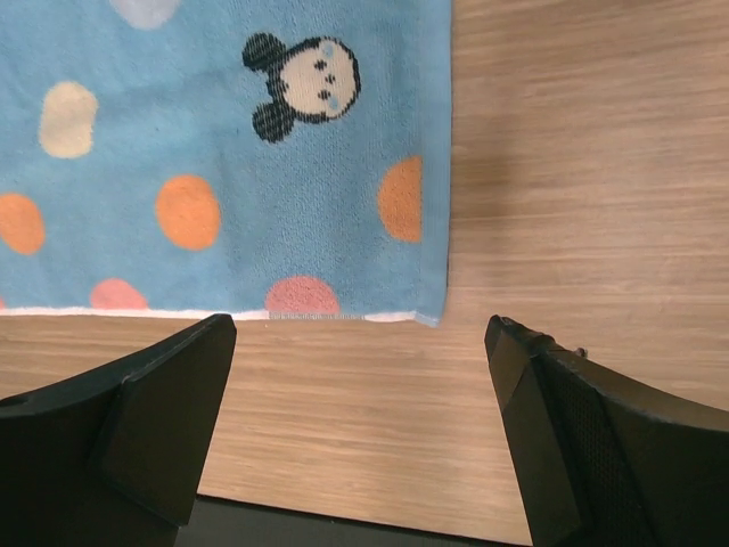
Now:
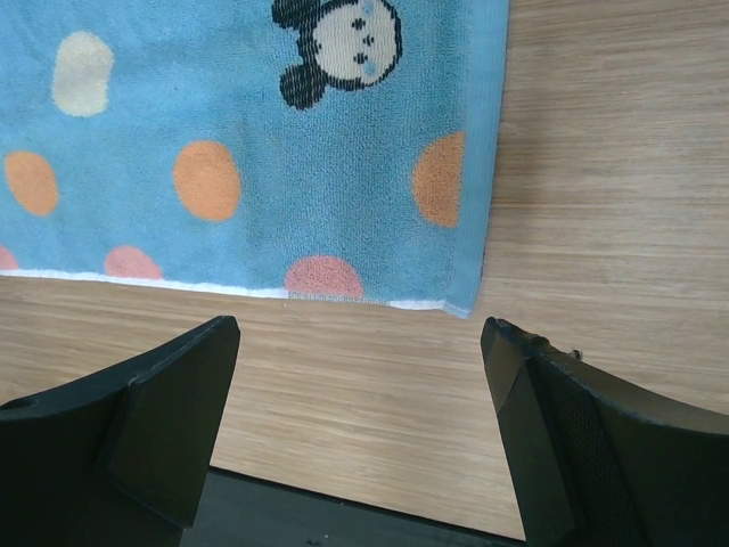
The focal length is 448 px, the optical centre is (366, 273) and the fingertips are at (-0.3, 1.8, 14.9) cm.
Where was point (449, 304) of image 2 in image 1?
[420, 315]
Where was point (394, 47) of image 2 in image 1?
[353, 83]
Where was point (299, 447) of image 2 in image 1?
[287, 467]
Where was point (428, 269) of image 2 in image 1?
[398, 282]
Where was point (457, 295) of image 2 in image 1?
[426, 305]
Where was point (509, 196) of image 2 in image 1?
[466, 211]
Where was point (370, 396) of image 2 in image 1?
[353, 409]
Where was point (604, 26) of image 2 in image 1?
[533, 59]
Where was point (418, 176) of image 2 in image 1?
[383, 197]
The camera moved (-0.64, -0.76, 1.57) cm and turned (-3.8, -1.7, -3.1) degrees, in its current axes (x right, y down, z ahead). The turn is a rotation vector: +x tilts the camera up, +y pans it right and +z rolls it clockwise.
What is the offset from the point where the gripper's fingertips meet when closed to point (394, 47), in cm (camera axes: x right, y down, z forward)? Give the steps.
In image 1: (353, 83)
Lens distortion: small, but the shift is too small to rely on once the turn is undone
Depth by eye ≈ 18.8 cm
Right of the camera = (x − centre x) × depth / focal length = (394 − 366) × 18.8 / 448 = 1.2 cm
Down from the camera = (y − centre y) × depth / focal length = (47 − 273) × 18.8 / 448 = -9.5 cm
From the fingertips = (right, down, depth) − fingertips = (1.2, -9.5, 18.8) − (-0.3, 1.8, 14.9) = (1.5, -11.3, 3.9) cm
If I closed now, would that point be between the fingertips? no
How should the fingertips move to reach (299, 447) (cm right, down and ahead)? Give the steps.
In image 1: (287, 467)
Lens distortion: small
With the camera's turn undone = (287, 467) rotated by (3.8, 1.7, 3.1) degrees = (293, 428)
Parallax in y = 428 − 447 = -19 px
Pixels from centre = 428 − 273 = 155 px
Depth = (focal length × move down − pixels from centre × move ahead) / parallax = (448 × (-0.76) − 155 × 1.57) / (-19) = (-340.48 − 243.35) / (-19) = -583.83 / (-19) = 30.7 cm
Right of the camera = (x − centre x) × depth / focal length = (299 − 366) × 30.7 / 448 = -4.6 cm
Down from the camera = (y − centre y) × depth / focal length = (447 − 273) × 30.7 / 448 = 11.9 cm
From the fingertips = (right, down, depth) − fingertips = (-4.6, 11.9, 30.7) − (-0.3, 1.8, 14.9) = (-4.3, 10.1, 15.8) cm
If I closed now, would that point be between the fingertips? no
